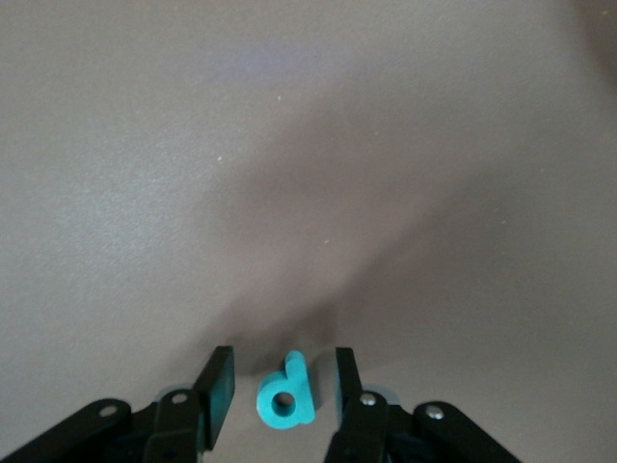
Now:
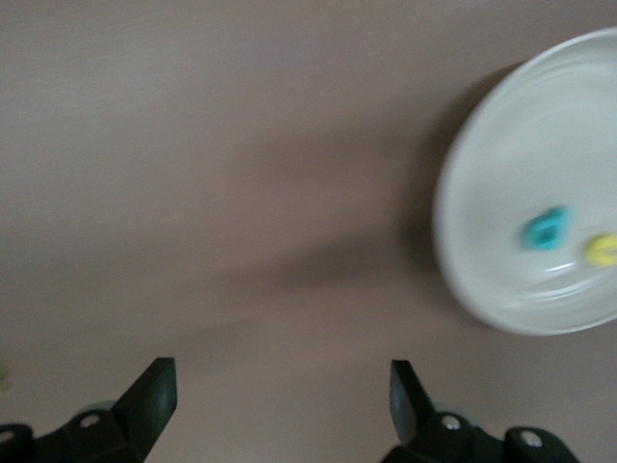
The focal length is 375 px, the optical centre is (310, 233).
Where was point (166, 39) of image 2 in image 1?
out of view
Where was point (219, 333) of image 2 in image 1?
[354, 326]
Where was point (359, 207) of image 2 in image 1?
[502, 29]
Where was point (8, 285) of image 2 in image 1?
[21, 354]
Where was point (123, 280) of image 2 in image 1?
[182, 287]
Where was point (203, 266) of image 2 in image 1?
[294, 220]
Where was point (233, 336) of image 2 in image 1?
[378, 323]
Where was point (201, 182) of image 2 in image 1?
[247, 81]
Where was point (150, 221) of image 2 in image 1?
[192, 174]
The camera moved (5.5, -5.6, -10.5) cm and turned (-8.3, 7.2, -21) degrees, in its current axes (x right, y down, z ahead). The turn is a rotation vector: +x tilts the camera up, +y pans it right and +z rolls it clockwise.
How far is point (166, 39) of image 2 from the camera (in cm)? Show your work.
In image 1: out of view, so can't triangulate
Estimated depth ~ 21.3 cm
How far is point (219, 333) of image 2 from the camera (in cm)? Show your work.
In image 1: (354, 326)
Lens distortion: small
Corrected for the turn = (354, 326) rotated by (8.3, -7.2, 21) degrees = (282, 272)
Shift in x = 282 - 219 = 63 px
Pixels from centre = 282 - 310 = -28 px
Depth = (focal length * move right - pixels from centre * move ahead) / shift = (375 * 5.5 - (-28) * (-10.5)) / 63 = (2062.5 - 294) / 63 = 1768.5 / 63 = 28.1 cm
